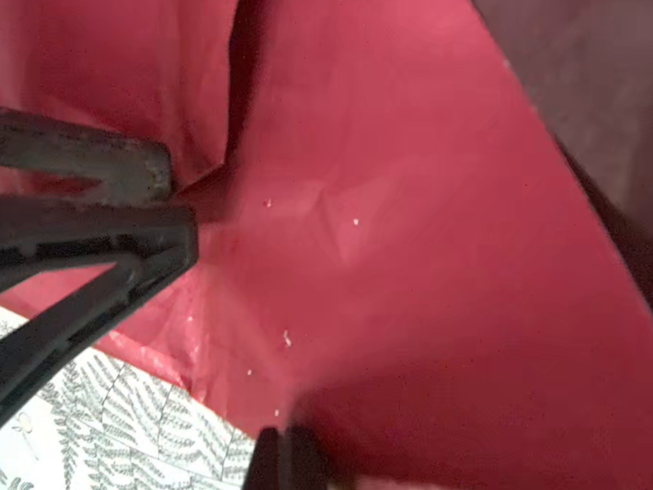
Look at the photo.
Input: Give the depth of the spot at pixel (164, 51) relative to the camera.
Output: Around 9.9 centimetres.
Input: Tell which is farther away: the spot at pixel (339, 297) or the spot at pixel (88, 450).
Output: It would be the spot at pixel (88, 450).
Input: please estimate depth for the spot at pixel (393, 360)
Output: The depth is 9.3 centimetres.
Input: How far away from the viewer does the spot at pixel (51, 166) sit?
Output: 9.2 centimetres, roughly.
Input: Estimate depth: the spot at pixel (16, 359).
Output: Maybe 8.8 centimetres.
Input: For this image, determine the depth of the spot at pixel (277, 473).
Output: Maybe 8.4 centimetres.
